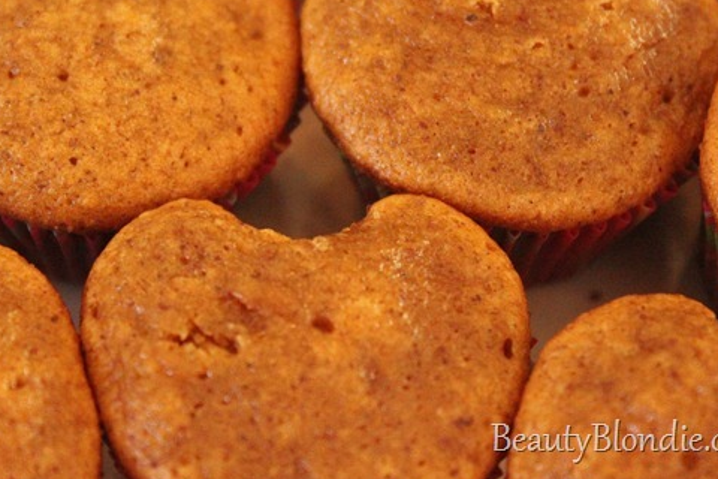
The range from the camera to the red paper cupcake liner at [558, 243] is 27.1 cm.
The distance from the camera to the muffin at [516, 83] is 26.5 cm.
